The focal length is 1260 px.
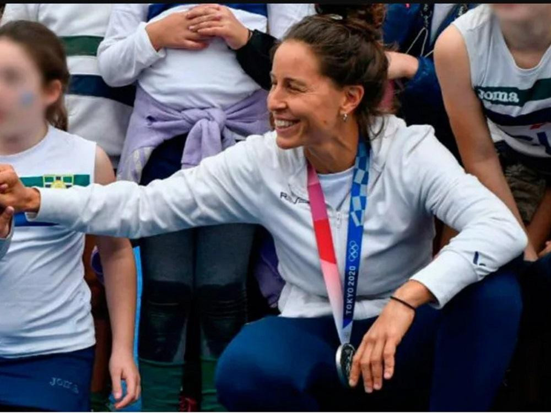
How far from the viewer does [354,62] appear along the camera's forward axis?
315 cm

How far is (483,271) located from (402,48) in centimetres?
99

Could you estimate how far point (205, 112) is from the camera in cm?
350

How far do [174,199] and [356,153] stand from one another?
0.47 meters

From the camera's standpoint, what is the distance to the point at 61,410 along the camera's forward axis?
10.2ft

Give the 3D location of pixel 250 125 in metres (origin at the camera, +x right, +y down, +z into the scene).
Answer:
(-0.07, -0.23, 3.55)

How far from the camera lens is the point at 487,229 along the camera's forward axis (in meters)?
2.92

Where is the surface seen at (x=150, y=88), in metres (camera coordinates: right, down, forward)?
(-0.36, -0.34, 3.56)

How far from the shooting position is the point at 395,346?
2787mm

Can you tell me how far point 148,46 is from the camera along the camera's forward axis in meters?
3.49

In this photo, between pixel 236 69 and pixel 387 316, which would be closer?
pixel 387 316

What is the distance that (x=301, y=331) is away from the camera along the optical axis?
3070 mm

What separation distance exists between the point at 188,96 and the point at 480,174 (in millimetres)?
832

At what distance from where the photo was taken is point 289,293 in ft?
10.8

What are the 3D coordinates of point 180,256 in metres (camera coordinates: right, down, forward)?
(-0.26, 0.14, 3.48)

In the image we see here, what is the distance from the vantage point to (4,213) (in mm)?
2943

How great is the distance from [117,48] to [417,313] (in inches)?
45.0

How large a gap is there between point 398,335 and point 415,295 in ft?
0.37

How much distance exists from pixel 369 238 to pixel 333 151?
24 cm
